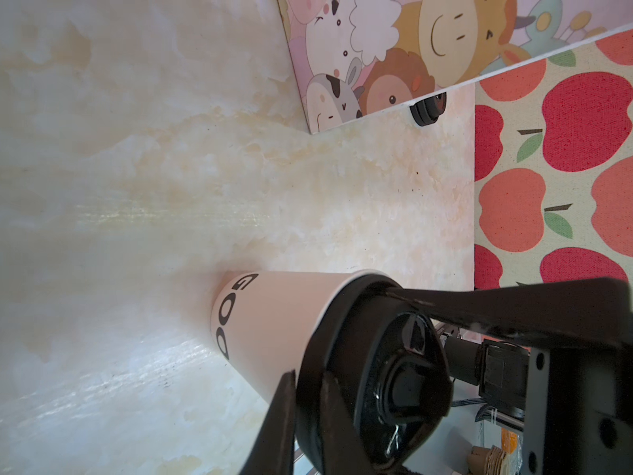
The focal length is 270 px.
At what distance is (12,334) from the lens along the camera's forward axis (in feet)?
0.386

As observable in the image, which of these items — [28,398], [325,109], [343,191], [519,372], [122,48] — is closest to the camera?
[28,398]

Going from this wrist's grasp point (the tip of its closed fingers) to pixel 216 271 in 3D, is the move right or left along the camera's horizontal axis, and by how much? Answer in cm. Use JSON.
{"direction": "left", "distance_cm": 6.8}

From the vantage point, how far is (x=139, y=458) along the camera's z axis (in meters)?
0.158

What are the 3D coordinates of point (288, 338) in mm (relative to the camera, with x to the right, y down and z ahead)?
(-12, 40, 113)

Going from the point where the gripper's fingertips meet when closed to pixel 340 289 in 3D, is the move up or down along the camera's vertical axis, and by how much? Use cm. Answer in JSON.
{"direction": "up", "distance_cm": 2.8}

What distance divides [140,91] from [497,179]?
77.3 cm

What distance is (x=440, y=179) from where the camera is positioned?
49.6cm

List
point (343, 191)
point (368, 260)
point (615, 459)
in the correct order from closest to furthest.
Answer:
point (615, 459)
point (343, 191)
point (368, 260)

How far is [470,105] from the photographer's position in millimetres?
615

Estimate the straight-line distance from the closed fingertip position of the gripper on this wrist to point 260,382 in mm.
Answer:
44

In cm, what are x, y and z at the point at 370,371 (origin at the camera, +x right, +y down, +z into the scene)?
(2.0, 4.7, 10.1)

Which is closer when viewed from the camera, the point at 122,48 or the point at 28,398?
the point at 28,398

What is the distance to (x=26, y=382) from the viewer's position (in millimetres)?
122

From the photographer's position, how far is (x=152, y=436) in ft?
0.532

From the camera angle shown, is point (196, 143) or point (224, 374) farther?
point (224, 374)

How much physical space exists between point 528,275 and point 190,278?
76.1 centimetres

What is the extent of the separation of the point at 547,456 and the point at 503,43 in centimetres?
18.4

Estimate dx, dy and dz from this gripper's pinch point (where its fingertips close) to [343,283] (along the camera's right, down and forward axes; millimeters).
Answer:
(16, -30, 22)

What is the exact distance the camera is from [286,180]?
233mm

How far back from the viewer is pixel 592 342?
87mm

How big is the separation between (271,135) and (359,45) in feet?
0.294

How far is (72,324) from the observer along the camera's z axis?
0.133 metres

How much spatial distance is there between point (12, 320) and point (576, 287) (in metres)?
0.230

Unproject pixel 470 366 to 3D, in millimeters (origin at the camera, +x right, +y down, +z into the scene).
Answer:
(244, 191, 435)

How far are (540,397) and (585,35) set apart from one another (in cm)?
15.7

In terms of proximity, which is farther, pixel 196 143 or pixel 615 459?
pixel 196 143
